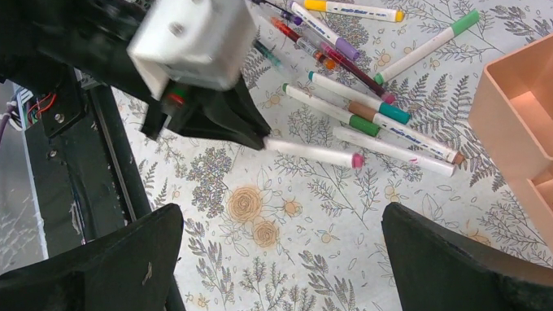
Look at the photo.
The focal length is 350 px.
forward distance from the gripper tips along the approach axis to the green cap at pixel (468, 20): 26.9 cm
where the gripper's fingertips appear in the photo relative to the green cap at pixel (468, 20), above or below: below
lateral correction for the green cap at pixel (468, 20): right
